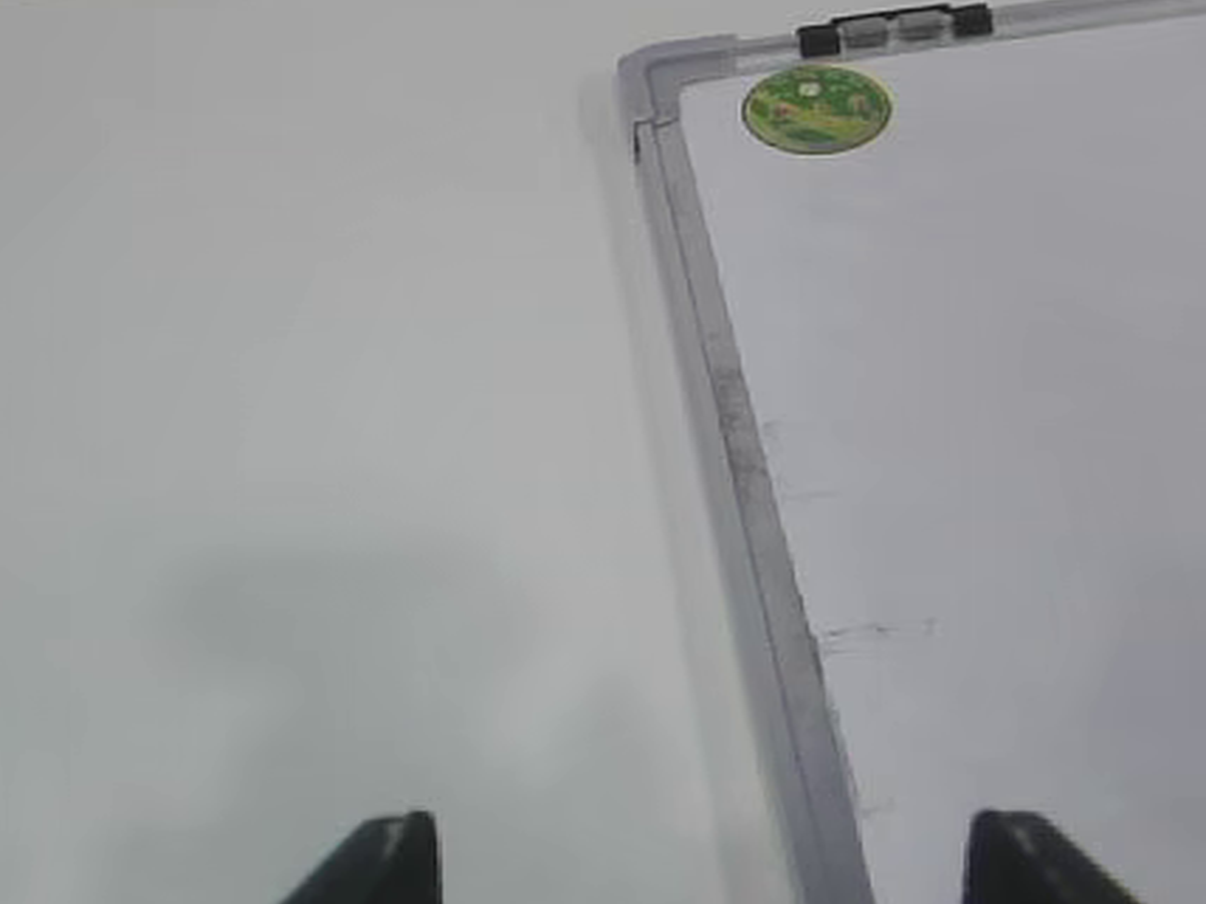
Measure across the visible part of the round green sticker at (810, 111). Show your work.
Actual size ≈ 5.3 cm
Opposite edges: (745, 111), (891, 111)
Size in pixels = 891 - 745 = 146 px
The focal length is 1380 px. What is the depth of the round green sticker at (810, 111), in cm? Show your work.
Depth = focal length × actual size / size in pixels = 1380 × 5.3 / 146 = 50.1 cm
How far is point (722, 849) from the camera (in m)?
0.34
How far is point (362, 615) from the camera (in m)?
0.39
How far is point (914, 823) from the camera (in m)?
0.33
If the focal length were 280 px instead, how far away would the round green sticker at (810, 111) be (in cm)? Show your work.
Depth = focal length × actual size / size in pixels = 280 × 5.3 / 146 = 10.2 cm
